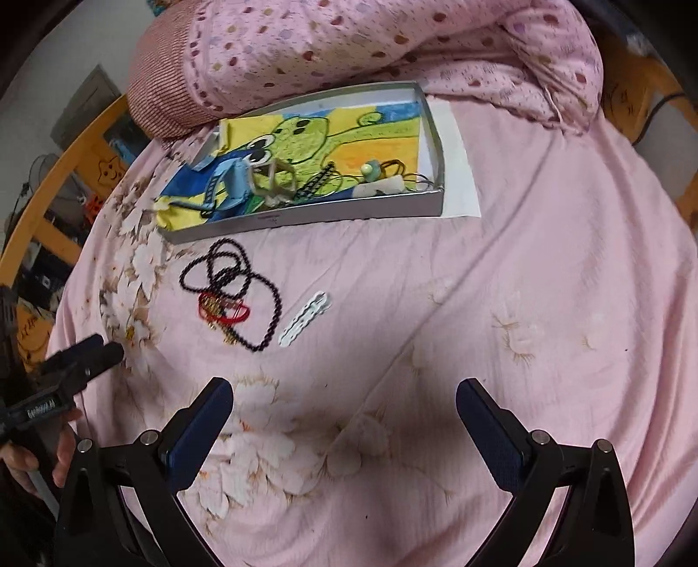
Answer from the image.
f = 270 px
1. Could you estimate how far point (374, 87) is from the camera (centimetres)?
It's roughly 29.9 centimetres from the lens.
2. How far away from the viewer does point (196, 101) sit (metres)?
0.345 metres, roughly.
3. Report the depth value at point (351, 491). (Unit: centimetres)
15.3 centimetres or so.
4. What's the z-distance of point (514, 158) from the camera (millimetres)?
Somewhere near 224 millimetres.
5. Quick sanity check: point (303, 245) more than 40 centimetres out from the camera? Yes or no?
No
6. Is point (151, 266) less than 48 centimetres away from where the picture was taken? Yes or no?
Yes
